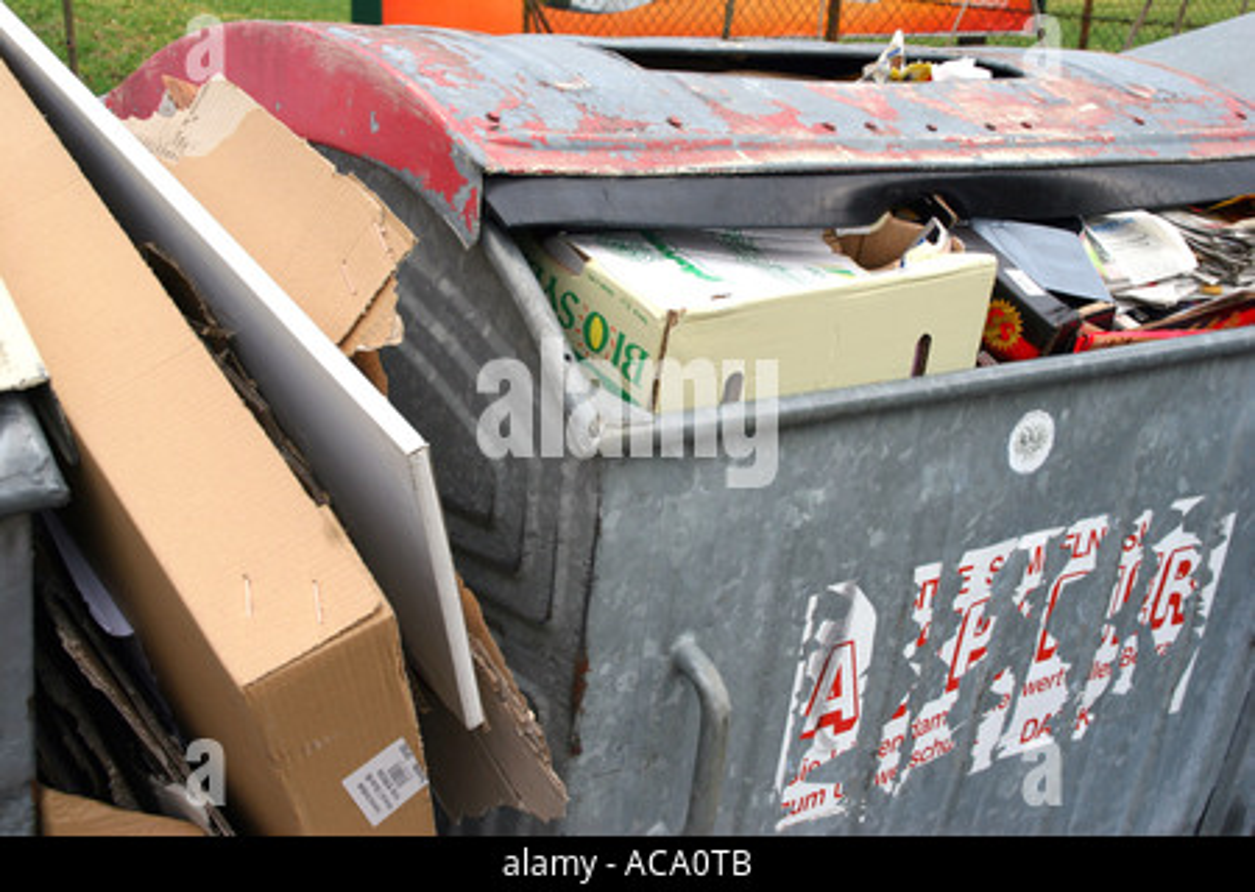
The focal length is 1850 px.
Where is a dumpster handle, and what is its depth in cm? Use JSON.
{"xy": [706, 734], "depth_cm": 202.6}
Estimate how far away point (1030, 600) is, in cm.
232.1
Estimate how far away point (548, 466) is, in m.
1.956
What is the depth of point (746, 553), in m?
2.030
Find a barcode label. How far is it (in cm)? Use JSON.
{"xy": [386, 781], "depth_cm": 175.2}
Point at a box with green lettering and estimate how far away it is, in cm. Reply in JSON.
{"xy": [762, 308], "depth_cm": 197.7}
